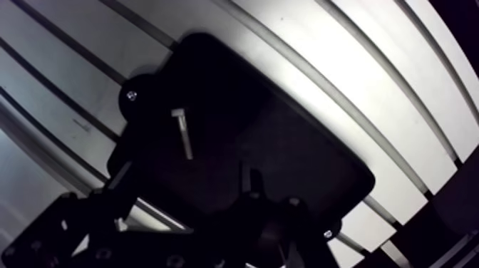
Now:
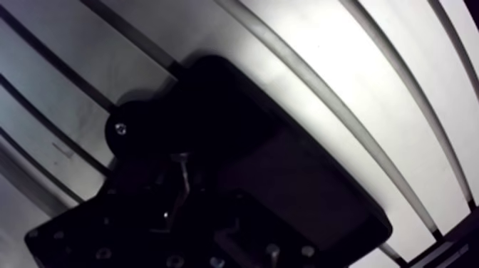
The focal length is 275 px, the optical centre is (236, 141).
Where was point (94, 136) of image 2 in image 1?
[109, 109]
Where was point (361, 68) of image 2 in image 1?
[319, 33]
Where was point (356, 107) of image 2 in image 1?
[320, 66]
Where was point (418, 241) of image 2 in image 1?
[408, 202]
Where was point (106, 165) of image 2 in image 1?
[119, 133]
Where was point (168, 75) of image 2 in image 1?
[168, 52]
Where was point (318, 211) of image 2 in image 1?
[302, 164]
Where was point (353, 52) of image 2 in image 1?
[311, 21]
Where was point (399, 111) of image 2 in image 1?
[361, 68]
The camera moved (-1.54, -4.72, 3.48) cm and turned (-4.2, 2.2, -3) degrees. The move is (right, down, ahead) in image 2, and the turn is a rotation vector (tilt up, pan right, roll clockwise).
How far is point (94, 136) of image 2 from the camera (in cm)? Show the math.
Match in image 1: (109, 109)
Lens distortion: too large to triangulate
Estimated depth ~ 17.9 cm
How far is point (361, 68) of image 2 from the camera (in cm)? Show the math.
Match in image 1: (319, 33)
Lens distortion: too large to triangulate
Estimated depth ~ 15.0 cm
